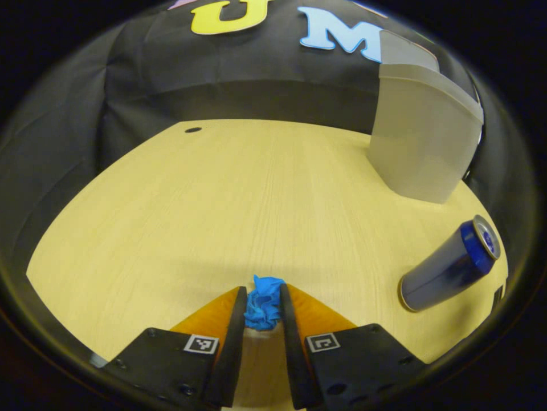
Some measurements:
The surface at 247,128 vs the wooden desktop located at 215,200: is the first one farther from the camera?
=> yes
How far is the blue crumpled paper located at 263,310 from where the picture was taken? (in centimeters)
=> 11.9 cm
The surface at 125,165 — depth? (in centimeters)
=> 32.9 cm
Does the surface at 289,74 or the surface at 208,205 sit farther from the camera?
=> the surface at 289,74
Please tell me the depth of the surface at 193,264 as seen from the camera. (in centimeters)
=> 16.8 cm
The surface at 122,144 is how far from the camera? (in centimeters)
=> 68.8 cm
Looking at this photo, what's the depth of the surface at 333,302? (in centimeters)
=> 14.6 cm
